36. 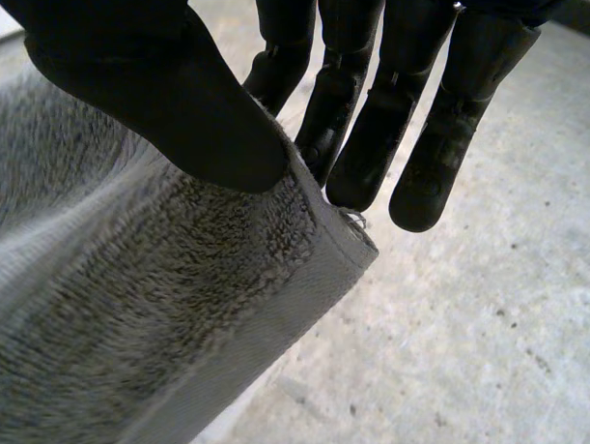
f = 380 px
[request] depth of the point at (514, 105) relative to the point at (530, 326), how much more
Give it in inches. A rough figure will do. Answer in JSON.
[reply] {"result_in": 12}
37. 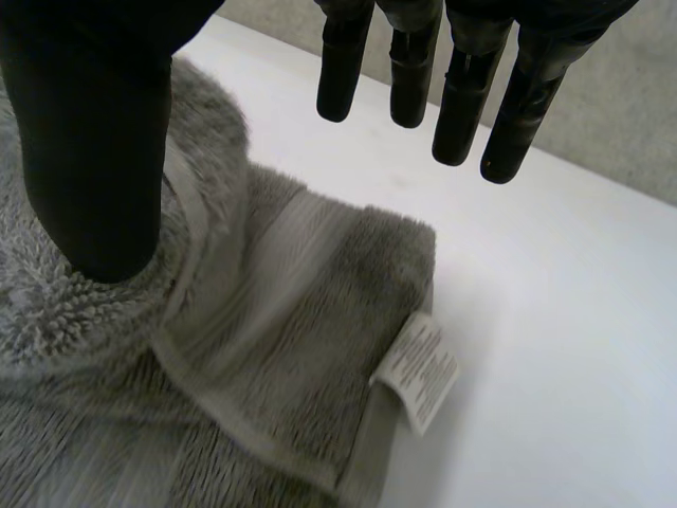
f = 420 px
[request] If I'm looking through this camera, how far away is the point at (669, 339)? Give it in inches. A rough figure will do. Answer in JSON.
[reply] {"result_in": 16}
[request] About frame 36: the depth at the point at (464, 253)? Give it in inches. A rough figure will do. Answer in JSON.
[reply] {"result_in": 24}
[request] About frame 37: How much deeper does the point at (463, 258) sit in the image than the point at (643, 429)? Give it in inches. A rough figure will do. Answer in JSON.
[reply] {"result_in": 4}
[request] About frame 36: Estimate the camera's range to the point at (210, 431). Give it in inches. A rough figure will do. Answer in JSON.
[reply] {"result_in": 17}
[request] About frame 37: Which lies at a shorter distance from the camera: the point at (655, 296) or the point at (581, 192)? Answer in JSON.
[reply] {"result": "point at (655, 296)"}
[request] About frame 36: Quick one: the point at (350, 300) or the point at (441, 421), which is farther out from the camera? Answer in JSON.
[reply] {"result": "point at (350, 300)"}
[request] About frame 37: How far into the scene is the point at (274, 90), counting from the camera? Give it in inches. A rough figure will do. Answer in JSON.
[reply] {"result_in": 24}
